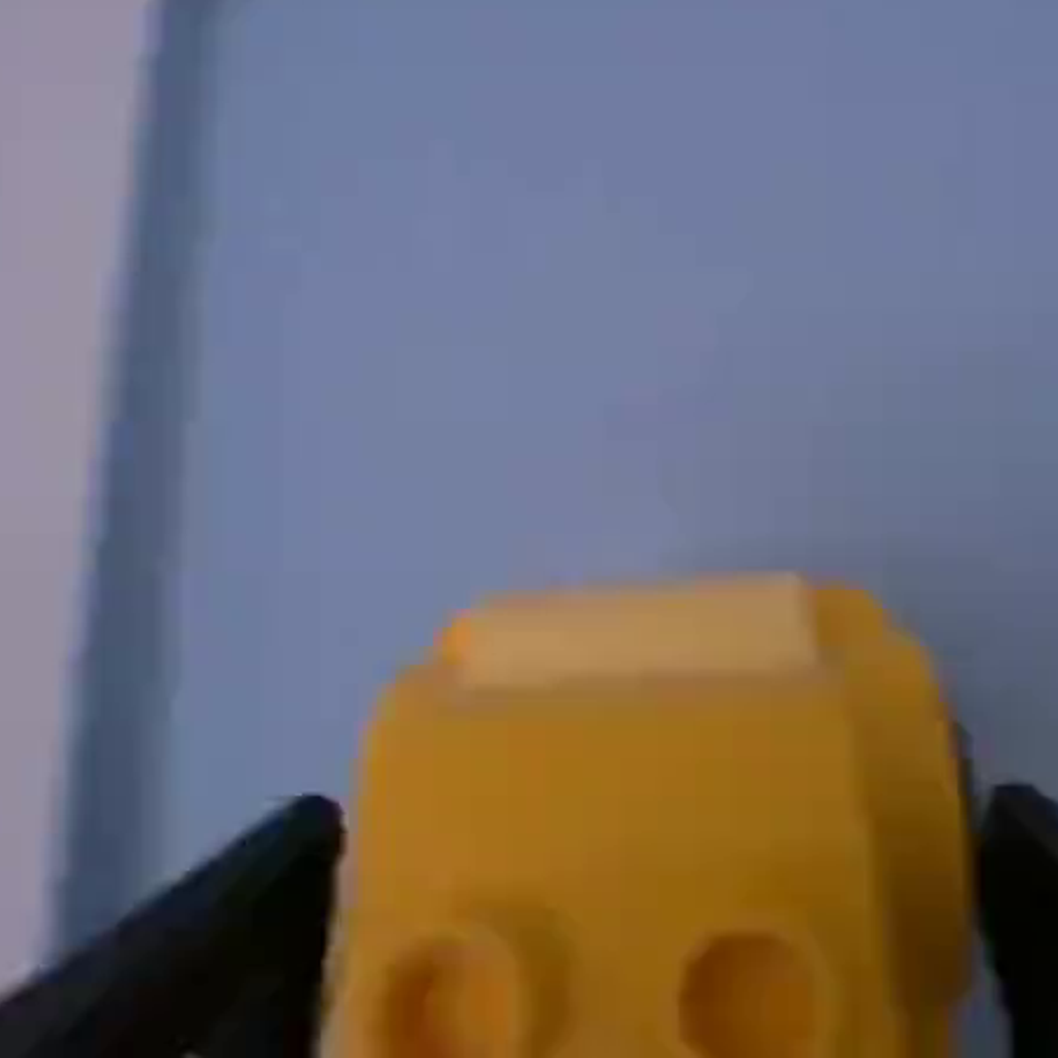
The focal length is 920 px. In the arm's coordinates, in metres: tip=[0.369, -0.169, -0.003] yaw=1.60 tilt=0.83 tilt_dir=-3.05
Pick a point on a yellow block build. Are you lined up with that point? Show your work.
Yellow block build: pixel (633, 780)
Where the gripper would land if lowered vertically: (667, 843)
Offset right in the image ≈ -0.001 m
Offset up in the image ≈ 0.004 m
Image right, in the arm's axes = (cos(yaw), sin(yaw)) = (cos(1.60), sin(1.60)) = (-0.029, 1.000)
Image up, in the arm's axes = (-sin(yaw), cos(yaw)) = (-1.000, -0.029)
Move = offset right · image right + offset up · image up = -0.001 · (-0.029, 1.000) + 0.004 · (-1.000, -0.029) = (-0.004, -0.001) m
Goal = tip + move = (0.369, -0.169) + (-0.004, -0.001) = (0.365, -0.170) m
Distance to move = √((-0.004)² + (-0.001)²) = 0.004 m
Lined up (within 0.02 m)? 0.004 < 0.02, so yes
